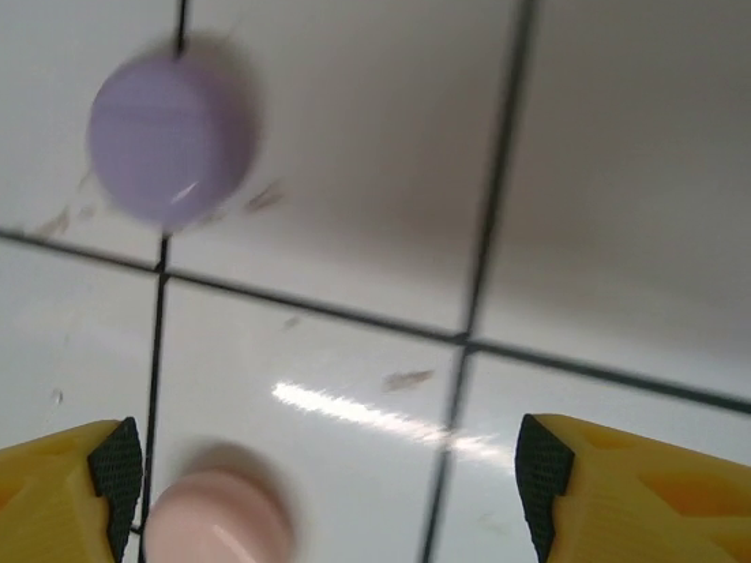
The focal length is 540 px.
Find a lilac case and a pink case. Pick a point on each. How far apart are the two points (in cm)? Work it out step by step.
Lilac case: pixel (172, 143), depth ≈ 15.4 cm
Pink case: pixel (221, 517), depth ≈ 16.8 cm
Offset across the image ≈ 11.5 cm
Depth offset = 16.8 − 15.4 = 1.4 cm
Distance = √(offset across the image² + depth offset²) = √(11.5² + 1.4²) = 11.6 cm
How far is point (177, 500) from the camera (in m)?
0.171
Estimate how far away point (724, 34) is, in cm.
11.9
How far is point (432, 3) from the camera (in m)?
0.139
